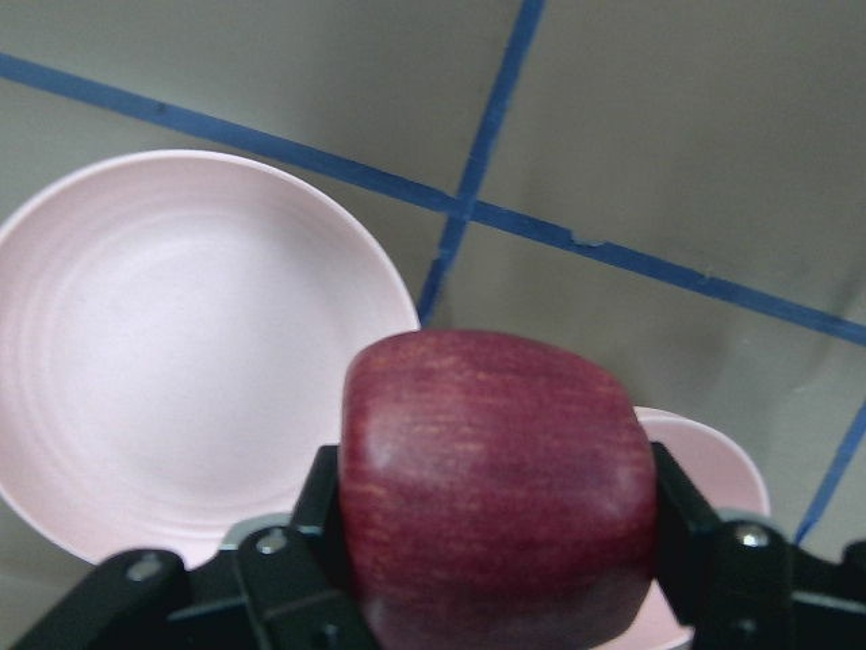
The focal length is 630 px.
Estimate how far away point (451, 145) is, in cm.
28.6
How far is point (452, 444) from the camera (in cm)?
12.1
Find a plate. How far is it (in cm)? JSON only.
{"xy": [194, 297], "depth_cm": 28.7}
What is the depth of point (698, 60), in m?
0.286
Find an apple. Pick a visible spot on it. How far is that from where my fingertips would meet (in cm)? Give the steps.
Where the fingertips would meet: pixel (489, 476), depth ≈ 15.9 cm
Apple: pixel (497, 470), depth ≈ 11.9 cm
Forward = object depth - fingertip depth = 11.9 - 15.9 = -4.0 cm
Right of the fingertips ≈ -0.1 cm
Down from the fingertips ≈ -1.1 cm
Straight-line distance = √(forward² + right² + down²) = √((-4.0)² + (-0.1)² + (-1.1)²) = 4.1 cm
